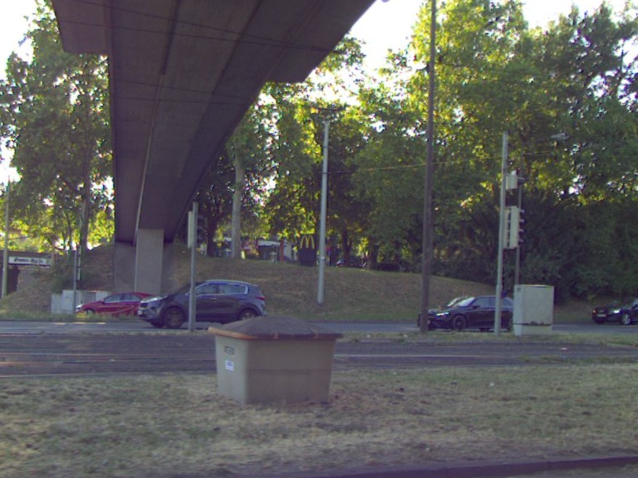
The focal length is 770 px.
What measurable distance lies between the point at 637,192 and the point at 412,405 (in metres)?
54.2

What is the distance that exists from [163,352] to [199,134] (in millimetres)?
16253

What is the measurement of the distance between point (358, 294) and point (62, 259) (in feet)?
64.2

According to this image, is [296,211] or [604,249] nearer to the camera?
[604,249]

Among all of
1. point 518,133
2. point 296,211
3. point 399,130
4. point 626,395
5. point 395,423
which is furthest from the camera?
point 296,211

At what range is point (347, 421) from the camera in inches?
277

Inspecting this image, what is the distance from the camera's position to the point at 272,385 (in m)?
8.59

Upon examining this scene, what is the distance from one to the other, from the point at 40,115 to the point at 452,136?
80.1 feet

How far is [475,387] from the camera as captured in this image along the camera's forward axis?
10067 mm

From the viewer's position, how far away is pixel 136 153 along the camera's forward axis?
99.7ft

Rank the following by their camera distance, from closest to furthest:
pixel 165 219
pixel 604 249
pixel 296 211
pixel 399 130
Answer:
pixel 165 219 < pixel 399 130 < pixel 604 249 < pixel 296 211

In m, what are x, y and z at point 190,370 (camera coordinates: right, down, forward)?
(-1.71, 1.68, 10.09)

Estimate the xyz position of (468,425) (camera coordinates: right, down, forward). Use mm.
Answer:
(1311, 1610, 7208)

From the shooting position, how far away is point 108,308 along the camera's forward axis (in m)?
31.5

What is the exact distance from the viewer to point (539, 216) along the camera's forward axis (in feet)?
175

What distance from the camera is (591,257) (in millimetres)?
57386

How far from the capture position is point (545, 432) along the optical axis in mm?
7115

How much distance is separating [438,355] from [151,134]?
1452 cm

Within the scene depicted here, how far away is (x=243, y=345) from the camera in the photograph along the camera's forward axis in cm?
836

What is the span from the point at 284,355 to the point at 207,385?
3.19 ft

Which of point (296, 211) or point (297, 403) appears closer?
point (297, 403)

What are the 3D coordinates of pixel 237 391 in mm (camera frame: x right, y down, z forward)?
(-896, 1609, 8410)

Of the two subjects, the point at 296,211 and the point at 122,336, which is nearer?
the point at 122,336
